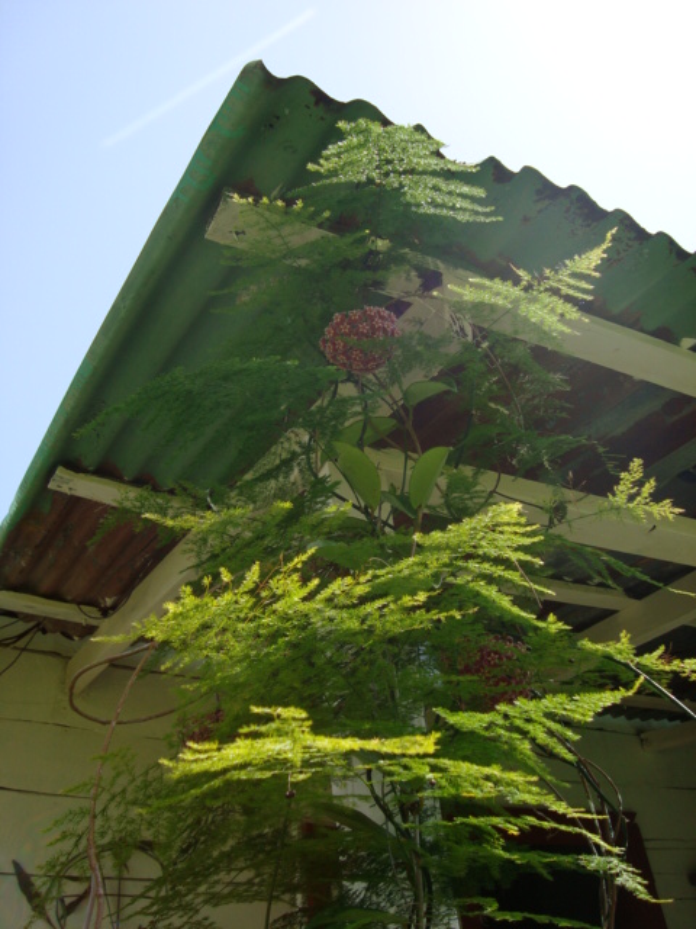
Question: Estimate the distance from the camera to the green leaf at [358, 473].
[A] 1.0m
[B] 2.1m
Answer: B

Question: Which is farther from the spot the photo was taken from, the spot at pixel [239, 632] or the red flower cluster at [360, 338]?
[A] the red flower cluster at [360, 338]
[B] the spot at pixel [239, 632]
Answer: A

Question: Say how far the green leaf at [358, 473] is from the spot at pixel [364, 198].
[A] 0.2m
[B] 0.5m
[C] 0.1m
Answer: B

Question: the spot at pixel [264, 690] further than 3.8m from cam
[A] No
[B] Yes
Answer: A

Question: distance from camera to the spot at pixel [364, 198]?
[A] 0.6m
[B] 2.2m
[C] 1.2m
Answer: B

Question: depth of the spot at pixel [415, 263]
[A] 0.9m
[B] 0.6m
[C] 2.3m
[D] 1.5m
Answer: C

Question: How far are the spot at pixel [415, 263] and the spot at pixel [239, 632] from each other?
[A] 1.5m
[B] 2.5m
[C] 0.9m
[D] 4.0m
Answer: C

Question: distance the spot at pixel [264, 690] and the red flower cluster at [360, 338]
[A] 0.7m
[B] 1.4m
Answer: A

